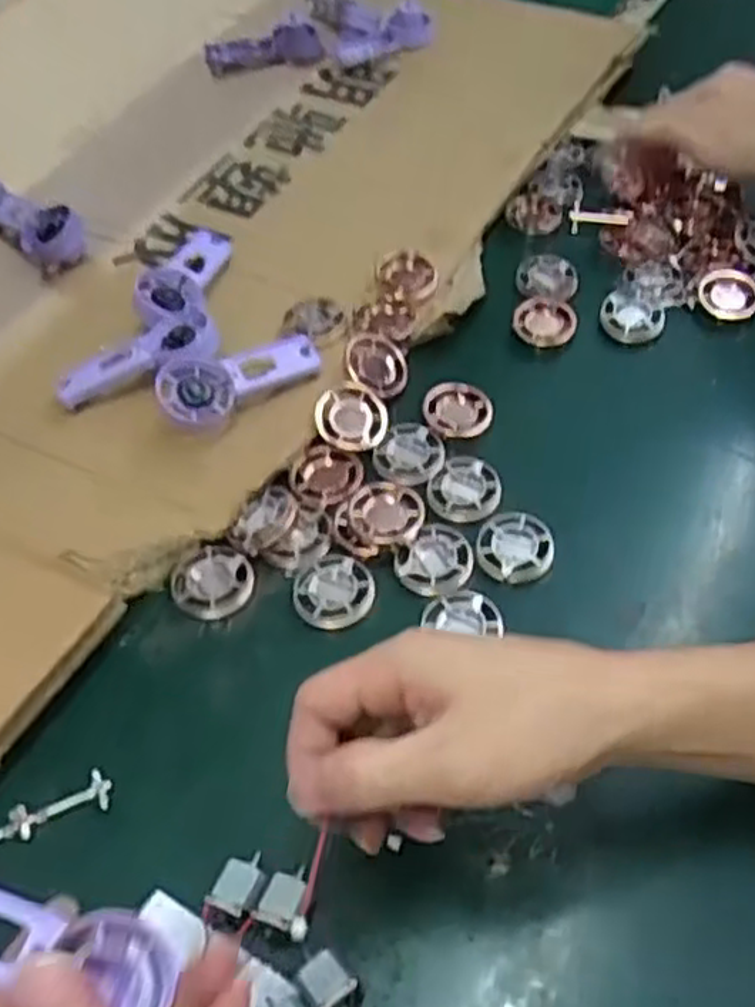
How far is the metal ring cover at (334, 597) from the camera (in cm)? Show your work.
Edge pixels: (292, 592), (376, 592)
True size ≈ 4.3 cm
Apparent size = 376 − 292 = 84 px
Focal length ≈ 930 px
Distance from the camera = focal length × true size / apparent size = 930 × 4.3 / 84 = 47.6 cm
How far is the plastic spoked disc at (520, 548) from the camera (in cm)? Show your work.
Edge pixels: (476, 548), (555, 548)
True size ≈ 4.1 cm
Apparent size = 555 − 476 = 79 px
Distance from the camera = focal length × true size / apparent size = 930 × 4.1 / 79 = 48.3 cm
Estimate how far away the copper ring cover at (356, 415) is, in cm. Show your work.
Edge pixels: (313, 419), (389, 419)
True size ≈ 4.3 cm
Apparent size = 389 − 313 = 76 px
Distance from the camera = focal length × true size / apparent size = 930 × 4.3 / 76 = 52.6 cm
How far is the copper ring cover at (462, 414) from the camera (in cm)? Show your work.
Edge pixels: (421, 410), (493, 410)
True size ≈ 4.2 cm
Apparent size = 493 − 421 = 72 px
Distance from the camera = focal length × true size / apparent size = 930 × 4.2 / 72 = 54.2 cm
